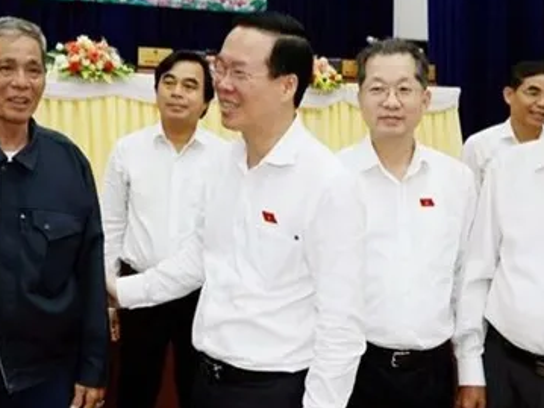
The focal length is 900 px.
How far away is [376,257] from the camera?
220 centimetres

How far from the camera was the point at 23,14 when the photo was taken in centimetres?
774

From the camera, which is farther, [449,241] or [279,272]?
[449,241]

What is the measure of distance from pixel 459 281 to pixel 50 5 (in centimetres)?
641

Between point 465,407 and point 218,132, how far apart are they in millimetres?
3609

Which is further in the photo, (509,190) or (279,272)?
(509,190)

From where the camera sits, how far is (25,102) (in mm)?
1989

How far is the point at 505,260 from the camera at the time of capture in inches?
84.2

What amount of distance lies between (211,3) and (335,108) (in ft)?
8.92

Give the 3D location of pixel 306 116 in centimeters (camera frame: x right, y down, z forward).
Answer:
(24, -60, 616)

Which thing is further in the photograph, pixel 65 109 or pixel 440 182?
pixel 65 109

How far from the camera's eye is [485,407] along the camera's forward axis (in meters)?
2.16

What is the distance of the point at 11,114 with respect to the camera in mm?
1974

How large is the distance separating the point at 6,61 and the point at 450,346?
49.7 inches

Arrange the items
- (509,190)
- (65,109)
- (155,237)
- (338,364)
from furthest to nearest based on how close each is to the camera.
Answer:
(65,109) → (155,237) → (509,190) → (338,364)

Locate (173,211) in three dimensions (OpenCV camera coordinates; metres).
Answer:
(-0.34, 0.03, 3.07)

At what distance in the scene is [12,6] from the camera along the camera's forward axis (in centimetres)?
765

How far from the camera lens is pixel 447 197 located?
7.46 feet

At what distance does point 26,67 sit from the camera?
200cm

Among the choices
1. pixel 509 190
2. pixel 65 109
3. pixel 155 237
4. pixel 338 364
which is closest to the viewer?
pixel 338 364

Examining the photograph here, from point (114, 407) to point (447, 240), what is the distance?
1205 mm

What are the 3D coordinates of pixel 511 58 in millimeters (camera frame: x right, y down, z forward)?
(2530, -1544, 9737)

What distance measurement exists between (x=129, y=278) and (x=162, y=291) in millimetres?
149
